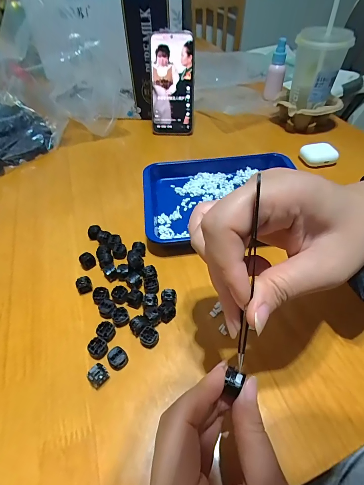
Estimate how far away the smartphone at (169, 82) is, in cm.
49.5
